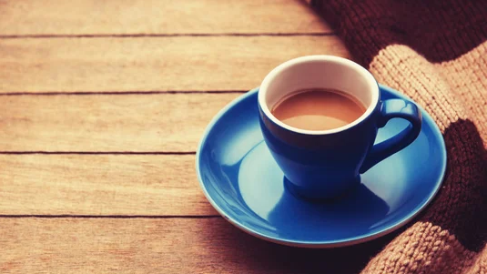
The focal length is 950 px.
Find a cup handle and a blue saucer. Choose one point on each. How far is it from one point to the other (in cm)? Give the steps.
Cup handle: at (396, 139), depth ≈ 54.3 cm
Blue saucer: at (313, 220), depth ≈ 54.8 cm
Offset in the image plane ≈ 6.6 cm
Depth offset = 54.8 − 54.3 = 0.5 cm
Total distance = √(offset in the image plane² + depth offset²) = √(6.6² + 0.5²) = 6.6 cm
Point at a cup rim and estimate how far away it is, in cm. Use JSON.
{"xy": [324, 59], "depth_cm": 55.8}
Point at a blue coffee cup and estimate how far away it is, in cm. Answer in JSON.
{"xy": [336, 145], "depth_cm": 51.7}
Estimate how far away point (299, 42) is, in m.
0.683
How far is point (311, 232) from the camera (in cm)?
53.9
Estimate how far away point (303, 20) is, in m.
0.699
